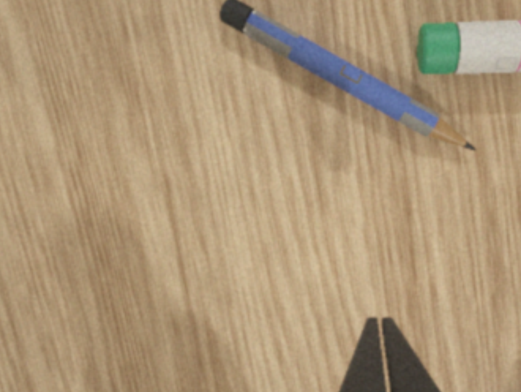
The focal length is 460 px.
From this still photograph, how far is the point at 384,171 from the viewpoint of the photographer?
15.3 centimetres

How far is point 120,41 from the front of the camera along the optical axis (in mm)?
162

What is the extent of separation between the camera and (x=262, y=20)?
0.469ft

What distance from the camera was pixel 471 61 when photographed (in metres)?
0.13

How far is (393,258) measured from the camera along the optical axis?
15.9 centimetres

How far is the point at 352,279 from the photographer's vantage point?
0.537 ft

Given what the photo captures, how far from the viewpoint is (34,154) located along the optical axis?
0.18 m

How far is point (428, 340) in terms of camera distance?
16.3 centimetres
